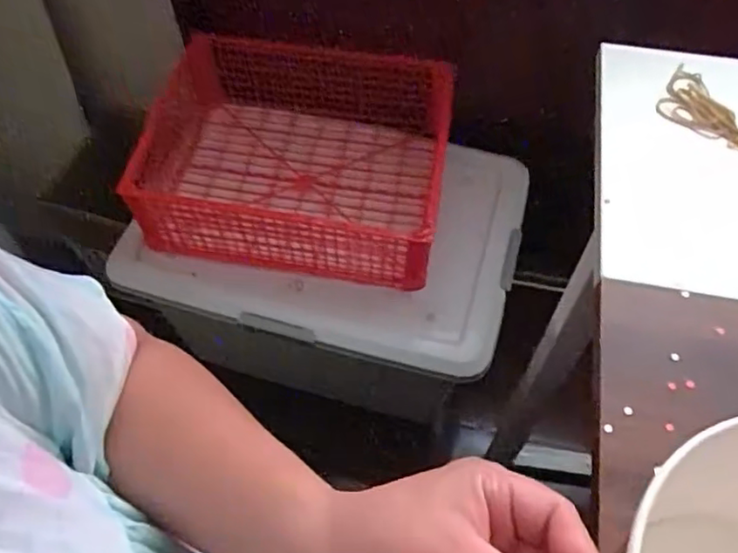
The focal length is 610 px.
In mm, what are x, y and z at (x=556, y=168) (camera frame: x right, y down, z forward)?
(334, -192, 1094)

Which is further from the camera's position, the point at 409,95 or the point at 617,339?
the point at 409,95

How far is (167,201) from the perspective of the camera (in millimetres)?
896

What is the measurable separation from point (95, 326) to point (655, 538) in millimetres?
299

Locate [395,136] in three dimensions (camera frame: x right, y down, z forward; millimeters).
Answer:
(47, -246, 1078)

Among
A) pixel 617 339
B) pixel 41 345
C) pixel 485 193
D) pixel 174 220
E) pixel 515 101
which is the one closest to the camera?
pixel 41 345

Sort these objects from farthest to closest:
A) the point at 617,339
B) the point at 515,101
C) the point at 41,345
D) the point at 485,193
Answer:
the point at 485,193 → the point at 515,101 → the point at 617,339 → the point at 41,345

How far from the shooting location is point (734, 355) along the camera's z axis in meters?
0.427

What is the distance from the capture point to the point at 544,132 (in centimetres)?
104.7

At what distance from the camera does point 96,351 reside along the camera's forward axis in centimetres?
31.2

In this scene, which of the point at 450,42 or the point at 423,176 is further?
the point at 423,176

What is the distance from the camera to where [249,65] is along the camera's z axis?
1.085 m

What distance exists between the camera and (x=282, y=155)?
3.523 ft

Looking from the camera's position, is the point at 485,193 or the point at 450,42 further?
the point at 485,193

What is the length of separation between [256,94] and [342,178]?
0.826ft

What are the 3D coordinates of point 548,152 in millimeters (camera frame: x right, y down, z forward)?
(314, -217, 1073)

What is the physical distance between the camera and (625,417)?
39.8 cm

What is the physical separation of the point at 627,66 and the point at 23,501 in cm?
59.2

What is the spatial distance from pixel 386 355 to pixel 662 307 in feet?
1.596

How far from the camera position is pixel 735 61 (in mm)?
606

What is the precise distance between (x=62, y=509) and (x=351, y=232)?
0.664 meters

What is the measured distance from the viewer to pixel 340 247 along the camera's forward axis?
0.922m

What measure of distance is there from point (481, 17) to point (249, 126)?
17.34 inches
